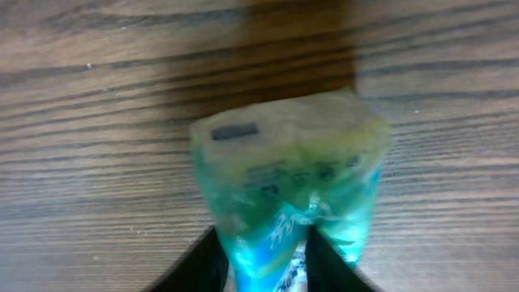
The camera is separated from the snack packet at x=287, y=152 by 7.4 centimetres.
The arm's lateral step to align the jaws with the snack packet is 0.9 centimetres to the right.
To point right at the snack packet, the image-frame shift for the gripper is up.
